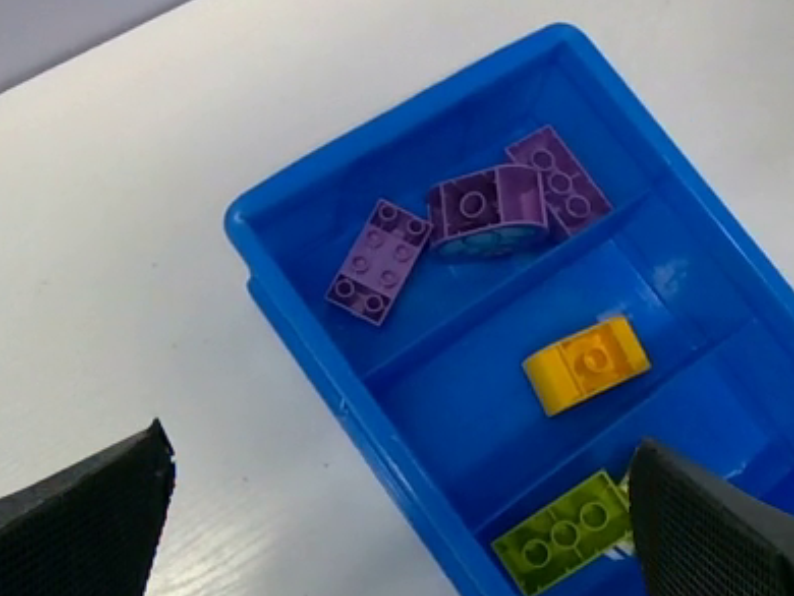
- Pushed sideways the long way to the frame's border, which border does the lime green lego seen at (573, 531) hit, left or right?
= left
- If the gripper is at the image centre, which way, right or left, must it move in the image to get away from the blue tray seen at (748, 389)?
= left
